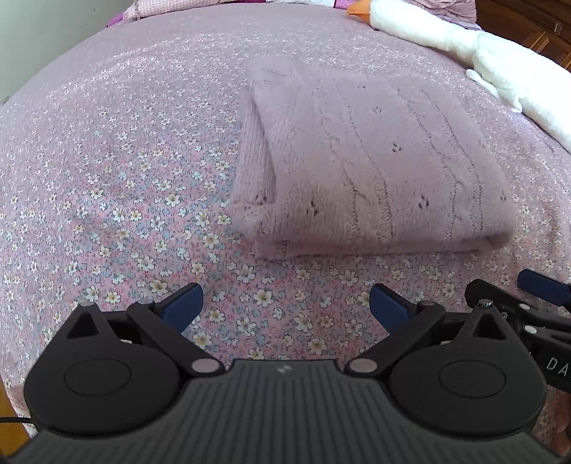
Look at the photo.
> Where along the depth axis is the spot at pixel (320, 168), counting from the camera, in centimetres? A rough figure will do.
15 centimetres
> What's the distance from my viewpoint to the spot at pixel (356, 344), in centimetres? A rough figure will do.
15 centimetres
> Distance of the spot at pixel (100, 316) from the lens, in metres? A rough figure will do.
0.07 metres
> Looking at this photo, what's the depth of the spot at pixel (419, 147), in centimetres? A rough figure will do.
18 centimetres
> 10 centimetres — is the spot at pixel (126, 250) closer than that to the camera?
no
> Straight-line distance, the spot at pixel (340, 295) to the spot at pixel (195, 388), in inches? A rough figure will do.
5 inches
